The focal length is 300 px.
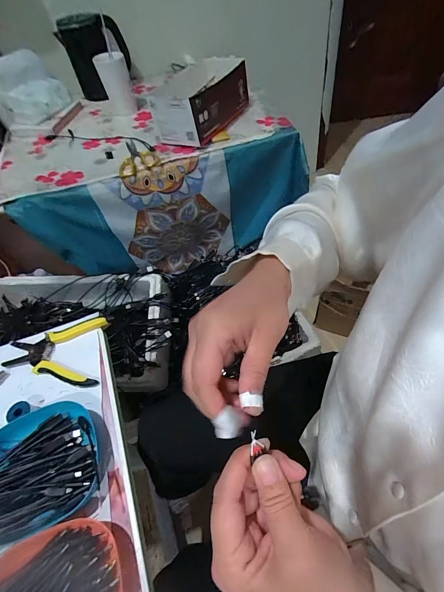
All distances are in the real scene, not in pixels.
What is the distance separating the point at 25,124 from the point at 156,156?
416mm

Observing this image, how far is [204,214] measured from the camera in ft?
2.86

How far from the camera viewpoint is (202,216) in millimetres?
878

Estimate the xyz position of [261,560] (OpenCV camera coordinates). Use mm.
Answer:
(23, 154, 152)

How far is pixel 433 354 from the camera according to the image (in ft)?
0.60

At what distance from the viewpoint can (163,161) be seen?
0.76m

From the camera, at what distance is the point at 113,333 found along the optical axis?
72.4 centimetres

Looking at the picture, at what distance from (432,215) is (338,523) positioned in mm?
273

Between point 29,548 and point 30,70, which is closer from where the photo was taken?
point 29,548

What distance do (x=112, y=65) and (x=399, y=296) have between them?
949 mm

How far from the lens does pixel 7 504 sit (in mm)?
318

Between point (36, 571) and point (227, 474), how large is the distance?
263 mm

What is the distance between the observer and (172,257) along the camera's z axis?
994mm

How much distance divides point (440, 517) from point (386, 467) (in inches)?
1.84

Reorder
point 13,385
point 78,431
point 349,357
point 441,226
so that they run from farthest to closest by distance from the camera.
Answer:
point 13,385 > point 78,431 > point 349,357 > point 441,226

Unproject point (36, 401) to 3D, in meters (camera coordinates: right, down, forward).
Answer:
(-0.253, 0.151, 0.431)

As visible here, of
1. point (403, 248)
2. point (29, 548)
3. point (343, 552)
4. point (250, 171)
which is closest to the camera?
point (343, 552)

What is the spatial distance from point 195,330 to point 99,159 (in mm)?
738

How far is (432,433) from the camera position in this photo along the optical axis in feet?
0.58

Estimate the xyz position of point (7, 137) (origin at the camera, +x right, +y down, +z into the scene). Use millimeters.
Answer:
(-569, -415, 962)

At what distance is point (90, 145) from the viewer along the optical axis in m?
0.86

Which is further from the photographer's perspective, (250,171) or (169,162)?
(250,171)

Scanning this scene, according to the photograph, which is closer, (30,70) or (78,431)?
(78,431)
